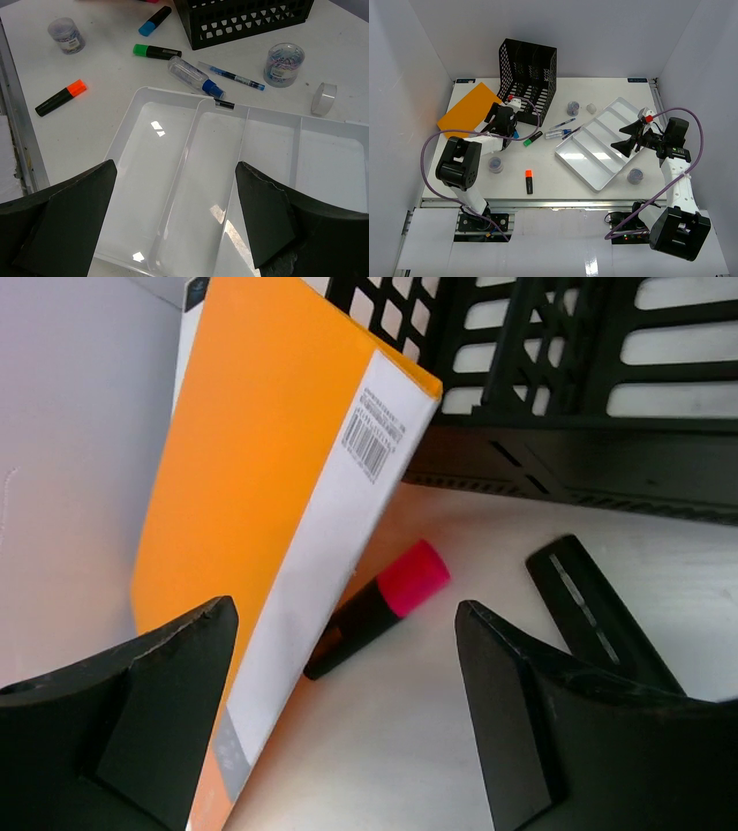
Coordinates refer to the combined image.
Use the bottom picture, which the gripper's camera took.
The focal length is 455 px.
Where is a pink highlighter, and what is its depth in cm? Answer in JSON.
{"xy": [386, 606], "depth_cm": 23.1}
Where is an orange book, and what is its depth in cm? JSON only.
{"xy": [254, 484], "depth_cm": 20.2}
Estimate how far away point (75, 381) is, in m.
0.397
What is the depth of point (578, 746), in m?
0.065
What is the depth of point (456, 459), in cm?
17.9
